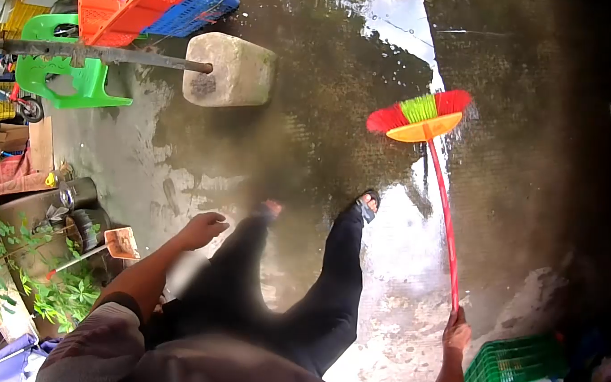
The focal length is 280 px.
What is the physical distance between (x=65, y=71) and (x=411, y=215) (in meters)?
2.180

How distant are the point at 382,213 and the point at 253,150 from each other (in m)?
0.645

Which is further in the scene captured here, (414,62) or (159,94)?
(159,94)

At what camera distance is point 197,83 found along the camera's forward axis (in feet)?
2.558

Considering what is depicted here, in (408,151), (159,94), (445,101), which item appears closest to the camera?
(445,101)

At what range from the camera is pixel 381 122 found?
0.998 m

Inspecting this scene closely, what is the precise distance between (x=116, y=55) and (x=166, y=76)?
0.858m

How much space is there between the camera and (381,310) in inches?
48.48

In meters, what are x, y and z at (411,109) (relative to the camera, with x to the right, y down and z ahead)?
(0.409, -0.294, 0.956)

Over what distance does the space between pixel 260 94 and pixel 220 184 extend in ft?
1.739

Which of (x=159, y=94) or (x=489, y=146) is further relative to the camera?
(x=159, y=94)

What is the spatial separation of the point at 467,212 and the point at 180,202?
1.413 metres

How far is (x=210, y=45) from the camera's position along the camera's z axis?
30.78 inches

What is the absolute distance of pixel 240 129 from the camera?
120.3 cm

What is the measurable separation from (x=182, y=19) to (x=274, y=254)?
1180 mm

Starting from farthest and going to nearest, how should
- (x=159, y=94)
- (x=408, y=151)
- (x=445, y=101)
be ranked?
(x=159, y=94)
(x=408, y=151)
(x=445, y=101)

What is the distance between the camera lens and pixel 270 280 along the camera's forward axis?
4.442 feet

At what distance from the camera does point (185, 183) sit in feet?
4.471

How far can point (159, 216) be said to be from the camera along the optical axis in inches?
59.24

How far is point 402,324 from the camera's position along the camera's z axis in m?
1.227

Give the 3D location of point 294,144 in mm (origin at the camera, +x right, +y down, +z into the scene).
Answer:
(-47, -195, 1146)

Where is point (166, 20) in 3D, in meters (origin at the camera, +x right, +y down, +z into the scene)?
(-0.574, -0.710, 0.882)
